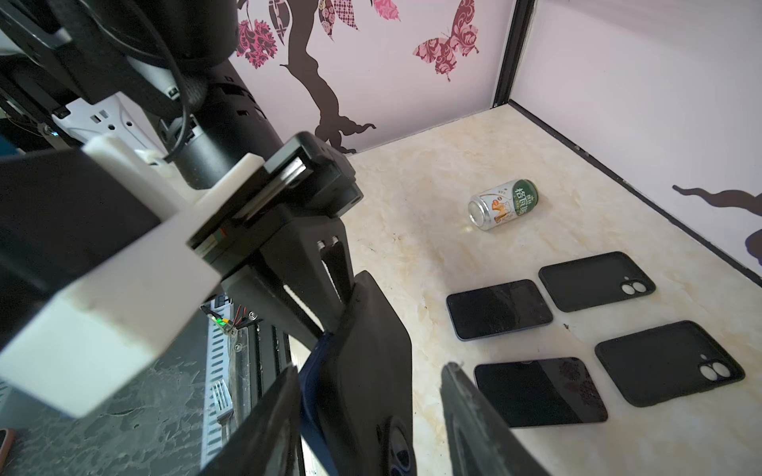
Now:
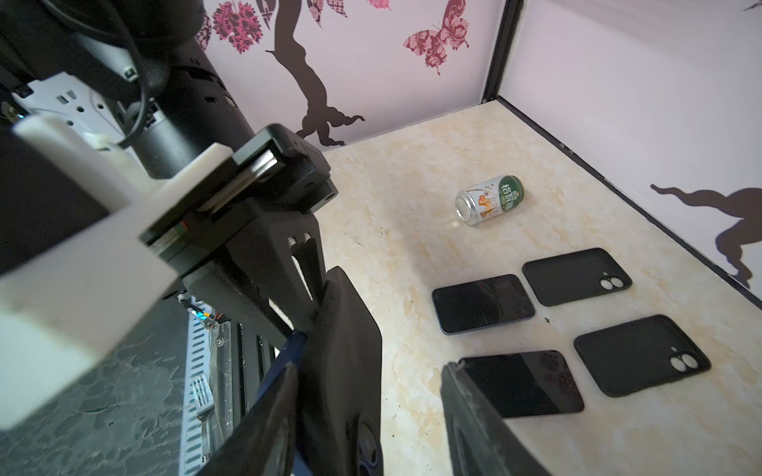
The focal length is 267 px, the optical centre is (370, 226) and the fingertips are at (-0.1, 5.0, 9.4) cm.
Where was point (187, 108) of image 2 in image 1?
[222, 122]
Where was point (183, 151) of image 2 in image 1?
[219, 162]
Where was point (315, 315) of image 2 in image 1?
[342, 316]
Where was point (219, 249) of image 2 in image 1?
[254, 254]
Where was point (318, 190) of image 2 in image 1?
[344, 195]
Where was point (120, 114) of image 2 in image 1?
[163, 131]
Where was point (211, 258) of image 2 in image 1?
[246, 262]
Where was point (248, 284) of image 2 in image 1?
[281, 287]
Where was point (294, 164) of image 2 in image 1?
[321, 169]
